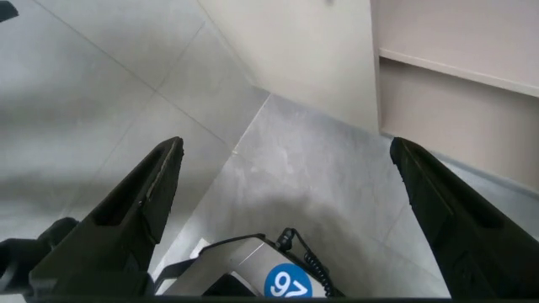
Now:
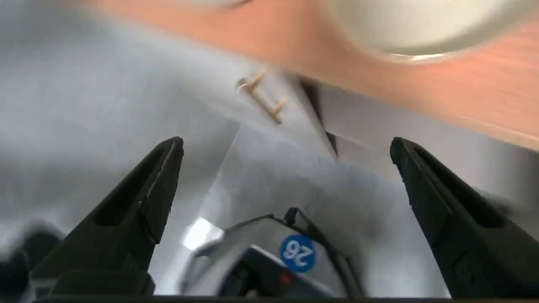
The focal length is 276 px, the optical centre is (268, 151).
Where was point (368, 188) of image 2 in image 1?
[390, 222]
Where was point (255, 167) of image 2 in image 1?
[255, 181]
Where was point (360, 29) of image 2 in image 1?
out of view
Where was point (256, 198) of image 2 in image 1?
[251, 217]
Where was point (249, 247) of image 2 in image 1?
[228, 274]
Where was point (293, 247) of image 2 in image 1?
[283, 281]
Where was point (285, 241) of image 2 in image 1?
[274, 272]
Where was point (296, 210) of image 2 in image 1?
[293, 233]
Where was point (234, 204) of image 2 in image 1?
[224, 222]
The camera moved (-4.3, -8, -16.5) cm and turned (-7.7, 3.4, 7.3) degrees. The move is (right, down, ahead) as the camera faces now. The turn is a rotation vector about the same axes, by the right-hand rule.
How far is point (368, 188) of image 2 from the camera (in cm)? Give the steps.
Same point in image 1: (390, 222)
Lens distortion: small
Corrected for the turn = (390, 222) rotated by (7.7, -3.4, -7.3) degrees = (374, 168)
Parallax in y = 168 - 188 = -20 px
Pixels from centre = 168 - 151 = 17 px
Depth = (focal length * move down - pixels from centre * move ahead) / parallax = (276 * (-8) - 17 * (-16.5)) / (-20) = (-2208 - (-280.5)) / (-20) = -1927.5 / (-20) = 96.4 cm
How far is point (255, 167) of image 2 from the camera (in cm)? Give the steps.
Same point in image 1: (255, 181)
Lens distortion: small
Corrected for the turn = (255, 181) rotated by (7.7, -3.4, -7.3) degrees = (240, 146)
Parallax in y = 146 - 167 = -21 px
Pixels from centre = 146 - 151 = -5 px
Depth = (focal length * move down - pixels from centre * move ahead) / parallax = (276 * (-8) - (-5) * (-16.5)) / (-21) = (-2208 - 82.5) / (-21) = -2290.5 / (-21) = 109.1 cm
